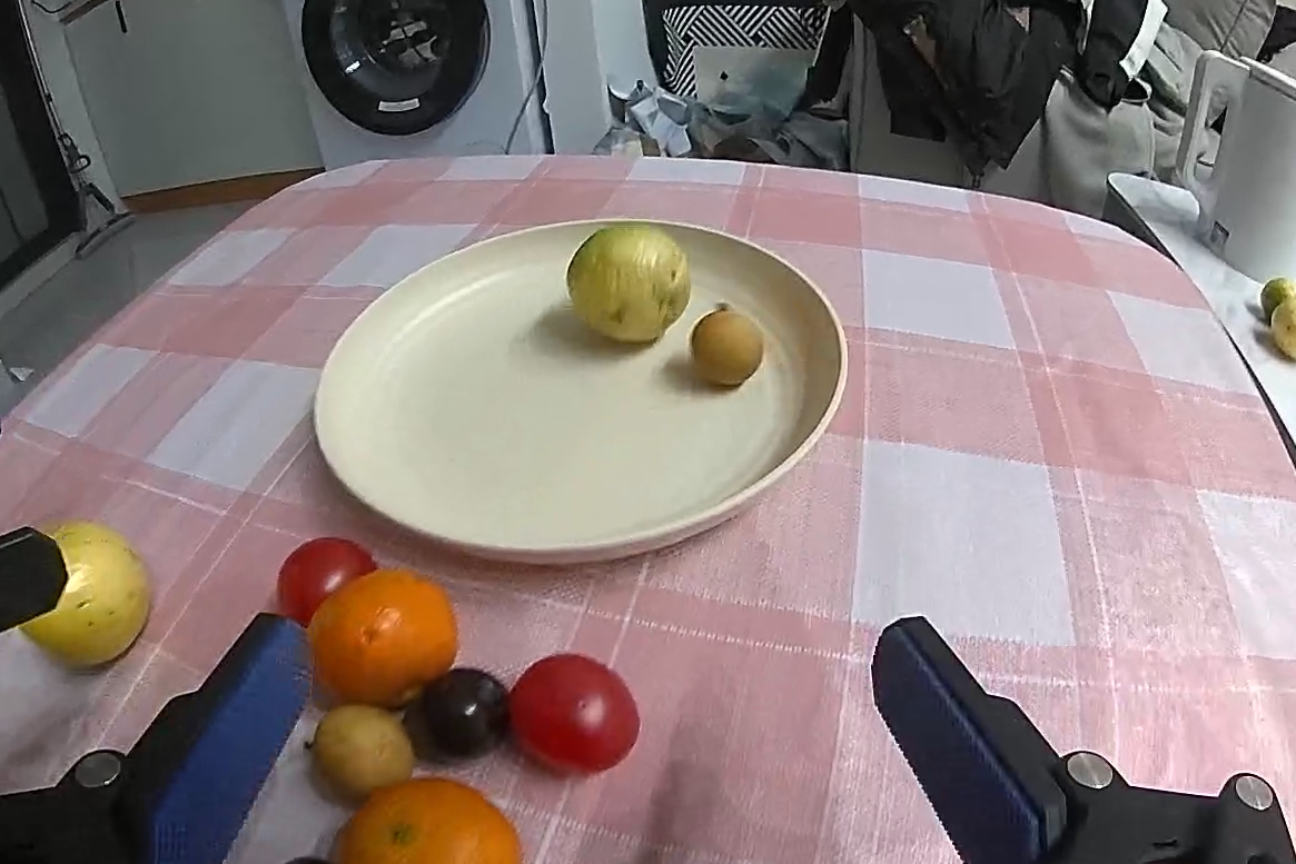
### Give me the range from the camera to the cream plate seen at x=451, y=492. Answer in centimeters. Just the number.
19.8

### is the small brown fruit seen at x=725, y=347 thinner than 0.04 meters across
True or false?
True

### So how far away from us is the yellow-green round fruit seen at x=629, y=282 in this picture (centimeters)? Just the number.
22.8

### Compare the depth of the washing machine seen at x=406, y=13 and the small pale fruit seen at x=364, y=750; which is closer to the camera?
small pale fruit

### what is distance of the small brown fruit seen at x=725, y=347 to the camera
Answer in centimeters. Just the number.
21.5

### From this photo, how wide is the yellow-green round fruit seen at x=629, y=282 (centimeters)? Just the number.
4.3

